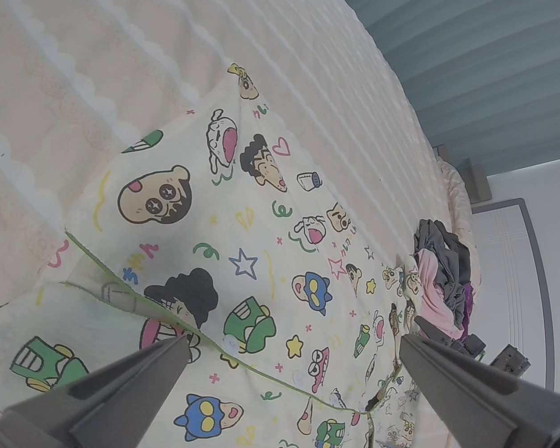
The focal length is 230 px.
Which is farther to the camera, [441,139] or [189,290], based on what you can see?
[441,139]

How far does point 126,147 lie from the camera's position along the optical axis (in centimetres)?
15.3

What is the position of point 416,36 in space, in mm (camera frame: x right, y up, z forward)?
(717, 1013, 912)

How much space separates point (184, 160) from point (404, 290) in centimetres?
42.1

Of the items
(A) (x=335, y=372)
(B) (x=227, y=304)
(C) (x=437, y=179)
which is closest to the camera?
(B) (x=227, y=304)

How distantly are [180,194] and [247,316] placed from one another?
0.365ft

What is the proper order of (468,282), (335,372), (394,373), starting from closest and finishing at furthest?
1. (335,372)
2. (394,373)
3. (468,282)

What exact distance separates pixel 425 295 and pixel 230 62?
1.895ft

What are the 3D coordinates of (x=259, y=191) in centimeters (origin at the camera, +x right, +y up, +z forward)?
(-2.0, 3.1, 22.2)

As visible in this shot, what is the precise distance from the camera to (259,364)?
18.4cm

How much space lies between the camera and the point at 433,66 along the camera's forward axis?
3.268 ft

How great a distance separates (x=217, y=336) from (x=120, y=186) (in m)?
0.131

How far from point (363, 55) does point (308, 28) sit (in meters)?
0.327

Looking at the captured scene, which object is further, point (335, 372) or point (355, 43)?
point (355, 43)

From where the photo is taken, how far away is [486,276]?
0.962m

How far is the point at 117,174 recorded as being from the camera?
0.476 ft

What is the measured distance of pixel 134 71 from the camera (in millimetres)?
162

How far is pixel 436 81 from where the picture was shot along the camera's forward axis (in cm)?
105.2

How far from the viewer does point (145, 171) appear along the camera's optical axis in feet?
0.513

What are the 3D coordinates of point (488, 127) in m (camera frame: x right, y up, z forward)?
(1.334, 0.633, 1.100)

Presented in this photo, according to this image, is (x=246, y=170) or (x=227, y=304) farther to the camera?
(x=246, y=170)

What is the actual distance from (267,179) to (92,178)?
6.05 inches

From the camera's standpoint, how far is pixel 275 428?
0.181 m
